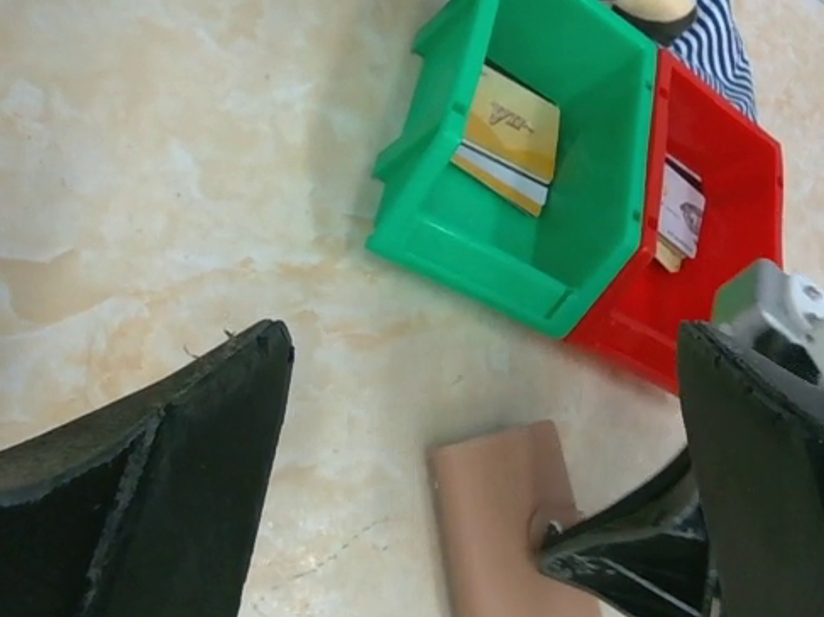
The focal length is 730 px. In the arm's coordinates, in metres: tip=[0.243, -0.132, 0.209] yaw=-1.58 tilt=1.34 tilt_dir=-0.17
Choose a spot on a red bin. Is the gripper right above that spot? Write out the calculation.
Red bin: pixel (719, 144)
Spot straight below the gripper: (203, 452)
Gap right in the image ≈ 0.287 m
Gap up in the image ≈ 0.217 m
Image right, in the arm's axes = (cos(yaw), sin(yaw)) = (cos(-1.58), sin(-1.58)) = (-0.009, -1.000)
Image up, in the arm's axes = (-sin(yaw), cos(yaw)) = (1.000, -0.009)
Move = gap right * image right + gap up * image up = 0.287 * (-0.009, -1.000) + 0.217 * (1.000, -0.009) = (0.214, -0.289) m
Goal = tip + move = (0.243, -0.132) + (0.214, -0.289) = (0.457, -0.421) m
Distance to move = sqrt(0.214^2 + (-0.289)^2) = 0.360 m
Lined up (within 0.02 m)? 0.360 >= 0.02, so no
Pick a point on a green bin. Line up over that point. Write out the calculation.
Green bin: pixel (520, 21)
Spot straight below the gripper: (203, 452)
Gap right in the image ≈ 0.128 m
Gap up in the image ≈ 0.248 m
Image right, in the arm's axes = (cos(yaw), sin(yaw)) = (cos(-1.58), sin(-1.58)) = (-0.009, -1.000)
Image up, in the arm's axes = (-sin(yaw), cos(yaw)) = (1.000, -0.009)
Move = gap right * image right + gap up * image up = 0.128 * (-0.009, -1.000) + 0.248 * (1.000, -0.009) = (0.247, -0.130) m
Goal = tip + move = (0.243, -0.132) + (0.247, -0.130) = (0.490, -0.262) m
Distance to move = sqrt(0.247^2 + (-0.130)^2) = 0.279 m
Lined up before moving (within 0.02 m)? 0.279 >= 0.02, so no
